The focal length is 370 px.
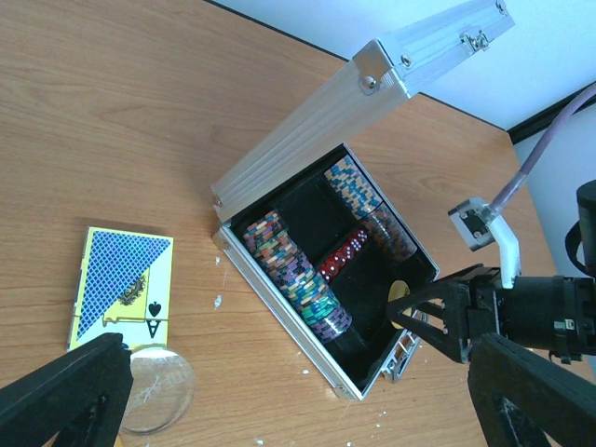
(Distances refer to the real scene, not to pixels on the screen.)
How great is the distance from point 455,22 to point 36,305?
337mm

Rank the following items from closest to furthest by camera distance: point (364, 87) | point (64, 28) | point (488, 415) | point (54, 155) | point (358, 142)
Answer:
1. point (488, 415)
2. point (364, 87)
3. point (54, 155)
4. point (64, 28)
5. point (358, 142)

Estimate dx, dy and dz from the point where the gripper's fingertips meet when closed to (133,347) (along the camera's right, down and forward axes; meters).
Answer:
(-0.120, 0.055, 0.170)

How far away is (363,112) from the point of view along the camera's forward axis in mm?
178

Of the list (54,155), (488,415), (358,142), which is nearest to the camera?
(488,415)

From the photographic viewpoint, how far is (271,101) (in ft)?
1.496

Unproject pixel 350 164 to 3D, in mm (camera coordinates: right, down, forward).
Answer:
(64, -70, 422)

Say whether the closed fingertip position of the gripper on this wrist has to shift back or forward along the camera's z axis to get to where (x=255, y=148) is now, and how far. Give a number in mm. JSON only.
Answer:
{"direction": "forward", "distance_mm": 152}

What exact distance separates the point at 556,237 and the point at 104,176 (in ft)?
2.769

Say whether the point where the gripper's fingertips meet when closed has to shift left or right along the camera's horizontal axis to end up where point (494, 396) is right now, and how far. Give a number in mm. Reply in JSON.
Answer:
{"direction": "right", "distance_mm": 44}

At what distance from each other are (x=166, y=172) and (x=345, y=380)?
25.6cm

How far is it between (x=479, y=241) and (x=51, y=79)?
1.292ft

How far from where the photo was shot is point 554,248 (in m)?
0.759

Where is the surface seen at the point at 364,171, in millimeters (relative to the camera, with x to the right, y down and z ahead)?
(85, -64, 446)

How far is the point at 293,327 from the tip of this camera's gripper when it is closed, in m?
0.252

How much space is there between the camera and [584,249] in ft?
0.793

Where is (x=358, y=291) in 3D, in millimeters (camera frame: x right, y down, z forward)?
(71, 75, 411)

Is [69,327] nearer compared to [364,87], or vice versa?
[364,87]

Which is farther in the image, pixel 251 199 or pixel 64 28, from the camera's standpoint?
pixel 64 28

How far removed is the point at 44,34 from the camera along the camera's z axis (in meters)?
0.333

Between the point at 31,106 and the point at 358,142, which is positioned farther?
the point at 358,142

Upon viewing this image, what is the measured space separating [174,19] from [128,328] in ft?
1.156

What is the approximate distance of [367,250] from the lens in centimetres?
43.6

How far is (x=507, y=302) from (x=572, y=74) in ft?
2.102

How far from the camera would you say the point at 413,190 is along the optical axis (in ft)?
1.789

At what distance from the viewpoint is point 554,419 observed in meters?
0.064

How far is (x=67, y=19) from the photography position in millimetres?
351
